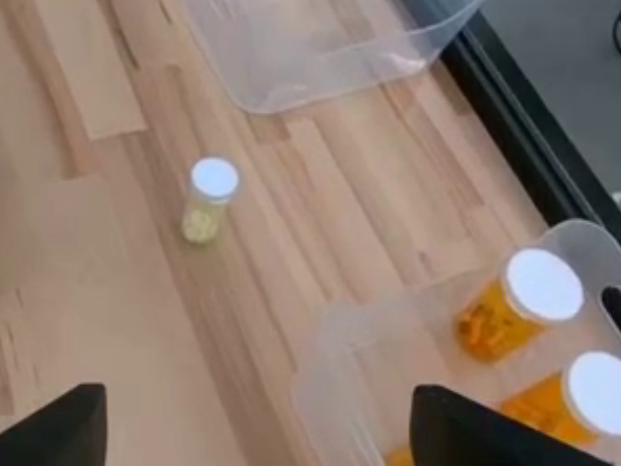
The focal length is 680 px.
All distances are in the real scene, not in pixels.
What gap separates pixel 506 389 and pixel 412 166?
170 mm

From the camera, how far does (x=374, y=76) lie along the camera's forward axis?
1.765ft

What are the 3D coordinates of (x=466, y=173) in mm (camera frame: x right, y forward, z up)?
(111, 529, 42)

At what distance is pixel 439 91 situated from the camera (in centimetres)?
56.5

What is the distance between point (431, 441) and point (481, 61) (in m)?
0.51

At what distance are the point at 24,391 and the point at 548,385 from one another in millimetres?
290

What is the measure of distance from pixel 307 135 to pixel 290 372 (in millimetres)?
182

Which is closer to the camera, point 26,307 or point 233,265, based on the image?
point 26,307

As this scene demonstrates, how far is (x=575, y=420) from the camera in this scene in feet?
1.23

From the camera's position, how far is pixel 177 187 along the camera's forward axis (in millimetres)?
446

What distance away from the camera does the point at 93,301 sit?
15.27 inches

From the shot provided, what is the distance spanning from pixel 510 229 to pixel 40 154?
33.0 cm

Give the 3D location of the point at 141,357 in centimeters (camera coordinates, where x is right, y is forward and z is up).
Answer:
(-9.7, 37.9, -7.2)

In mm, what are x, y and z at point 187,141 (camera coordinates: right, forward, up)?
(-85, 468, 62)

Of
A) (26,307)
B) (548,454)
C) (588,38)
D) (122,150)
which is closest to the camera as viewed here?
(548,454)

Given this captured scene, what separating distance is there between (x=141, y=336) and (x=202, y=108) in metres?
0.18

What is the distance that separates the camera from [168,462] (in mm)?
354

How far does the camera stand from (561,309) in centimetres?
39.4

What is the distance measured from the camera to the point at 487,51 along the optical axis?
0.58 m

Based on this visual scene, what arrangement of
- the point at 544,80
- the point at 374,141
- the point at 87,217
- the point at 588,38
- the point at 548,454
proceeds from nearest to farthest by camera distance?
the point at 548,454 → the point at 87,217 → the point at 374,141 → the point at 544,80 → the point at 588,38

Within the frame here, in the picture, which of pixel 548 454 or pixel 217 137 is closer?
pixel 548 454

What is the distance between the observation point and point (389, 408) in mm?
411

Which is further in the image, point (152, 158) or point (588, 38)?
point (588, 38)
